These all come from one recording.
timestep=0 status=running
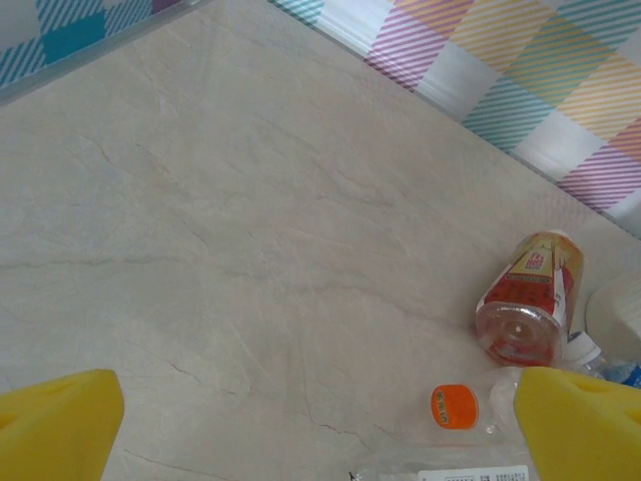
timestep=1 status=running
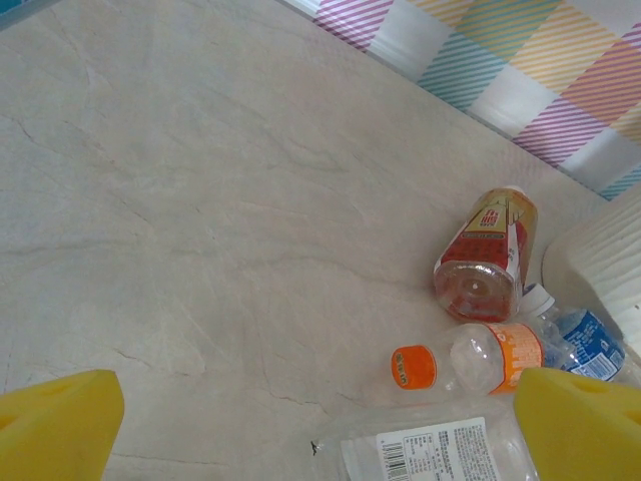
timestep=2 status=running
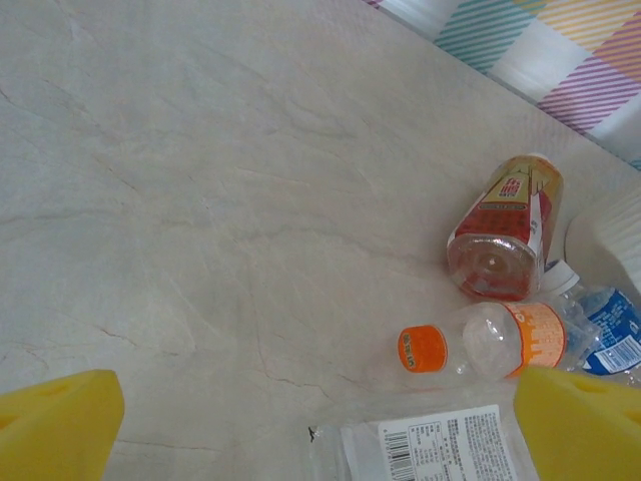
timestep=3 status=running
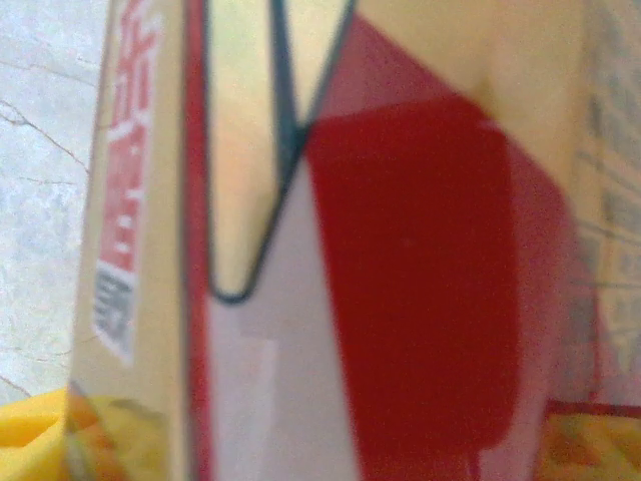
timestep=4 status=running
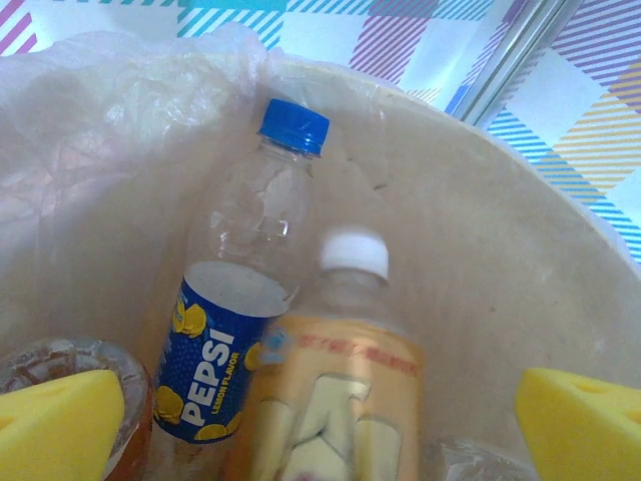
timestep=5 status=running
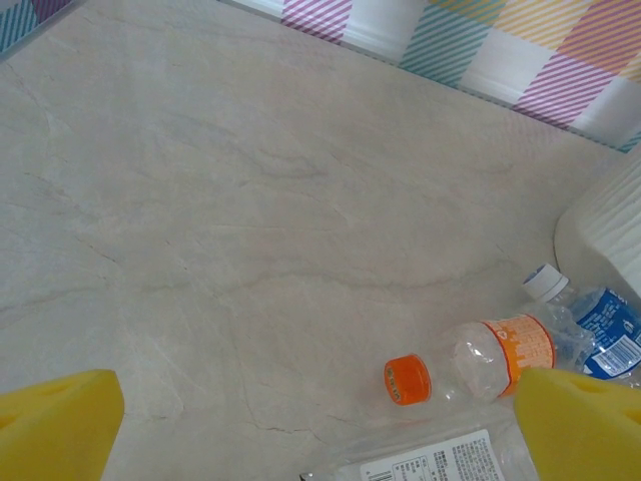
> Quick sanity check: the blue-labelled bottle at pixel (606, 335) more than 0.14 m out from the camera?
Yes
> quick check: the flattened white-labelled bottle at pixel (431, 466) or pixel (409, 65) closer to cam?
flattened white-labelled bottle at pixel (431, 466)
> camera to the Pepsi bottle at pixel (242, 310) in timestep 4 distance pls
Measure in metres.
0.183
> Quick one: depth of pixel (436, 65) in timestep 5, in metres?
0.537
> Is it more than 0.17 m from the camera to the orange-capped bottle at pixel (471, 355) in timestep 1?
Yes
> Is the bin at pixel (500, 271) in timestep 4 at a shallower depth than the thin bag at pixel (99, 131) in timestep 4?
No
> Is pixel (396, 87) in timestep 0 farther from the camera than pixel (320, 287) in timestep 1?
Yes
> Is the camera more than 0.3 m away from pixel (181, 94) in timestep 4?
No
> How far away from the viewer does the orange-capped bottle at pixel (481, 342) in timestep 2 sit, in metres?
0.260
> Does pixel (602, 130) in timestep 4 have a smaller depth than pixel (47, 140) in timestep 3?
No
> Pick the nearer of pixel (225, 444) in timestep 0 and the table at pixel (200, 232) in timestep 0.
pixel (225, 444) in timestep 0
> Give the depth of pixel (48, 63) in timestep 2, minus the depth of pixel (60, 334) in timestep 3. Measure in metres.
0.201
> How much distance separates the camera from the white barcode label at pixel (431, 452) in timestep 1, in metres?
0.234
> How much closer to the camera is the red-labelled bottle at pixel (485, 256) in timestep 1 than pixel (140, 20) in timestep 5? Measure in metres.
0.134
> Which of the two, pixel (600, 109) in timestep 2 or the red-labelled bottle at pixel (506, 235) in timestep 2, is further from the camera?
pixel (600, 109) in timestep 2
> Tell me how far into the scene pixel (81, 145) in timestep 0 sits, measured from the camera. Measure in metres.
0.319
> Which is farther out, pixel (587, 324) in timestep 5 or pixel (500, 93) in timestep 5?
pixel (500, 93) in timestep 5
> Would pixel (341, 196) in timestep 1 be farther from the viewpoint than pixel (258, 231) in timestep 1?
Yes
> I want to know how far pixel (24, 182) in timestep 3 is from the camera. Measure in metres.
0.091
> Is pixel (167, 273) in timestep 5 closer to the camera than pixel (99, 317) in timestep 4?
No
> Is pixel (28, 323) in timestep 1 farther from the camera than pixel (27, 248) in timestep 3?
Yes
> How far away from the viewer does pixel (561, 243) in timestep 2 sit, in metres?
0.419
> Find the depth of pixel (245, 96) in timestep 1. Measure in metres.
0.409
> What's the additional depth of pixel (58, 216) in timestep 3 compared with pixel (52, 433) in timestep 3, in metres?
0.026
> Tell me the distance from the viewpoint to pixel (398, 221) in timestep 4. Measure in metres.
0.237
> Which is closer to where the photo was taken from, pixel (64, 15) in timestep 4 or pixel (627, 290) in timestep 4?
pixel (627, 290) in timestep 4
